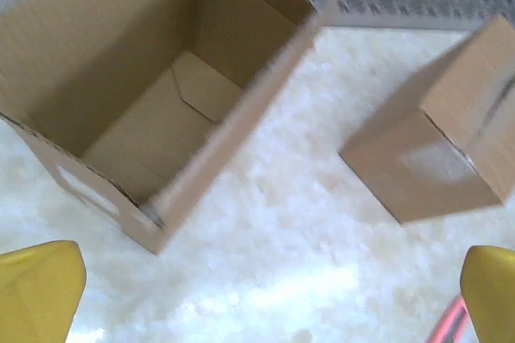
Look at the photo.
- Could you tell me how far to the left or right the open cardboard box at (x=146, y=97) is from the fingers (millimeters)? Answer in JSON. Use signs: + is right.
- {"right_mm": -155}
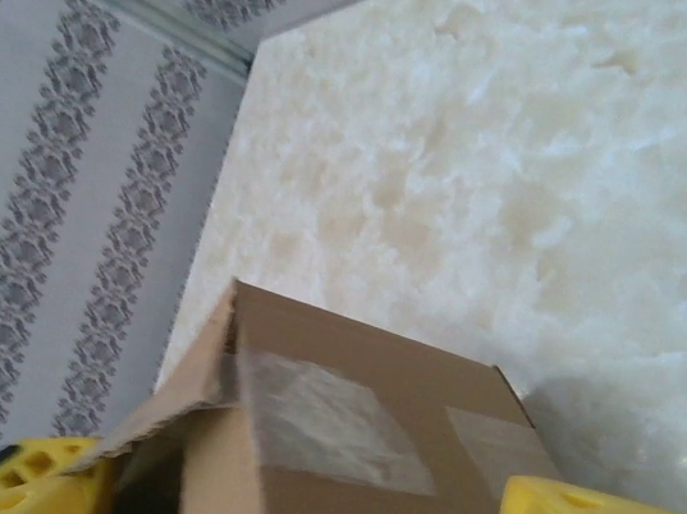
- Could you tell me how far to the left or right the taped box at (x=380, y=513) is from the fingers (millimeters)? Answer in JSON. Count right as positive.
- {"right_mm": 28}
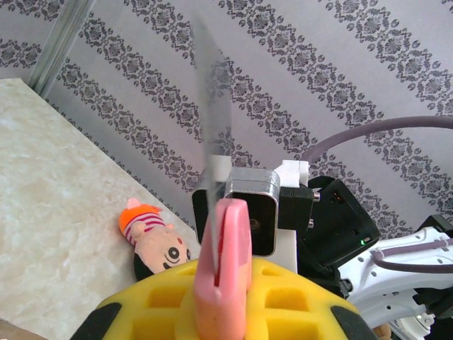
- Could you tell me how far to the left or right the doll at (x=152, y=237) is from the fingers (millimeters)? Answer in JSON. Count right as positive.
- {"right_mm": -128}
